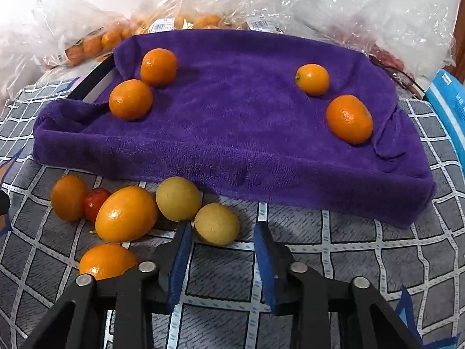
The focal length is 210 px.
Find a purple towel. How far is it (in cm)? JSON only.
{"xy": [233, 127], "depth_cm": 17.0}
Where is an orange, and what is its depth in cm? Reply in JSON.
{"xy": [348, 117], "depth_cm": 13.9}
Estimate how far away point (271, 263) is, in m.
0.08
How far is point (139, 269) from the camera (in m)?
0.07
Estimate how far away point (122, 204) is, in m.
0.11
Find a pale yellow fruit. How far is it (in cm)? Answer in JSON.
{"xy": [177, 195], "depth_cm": 11.7}
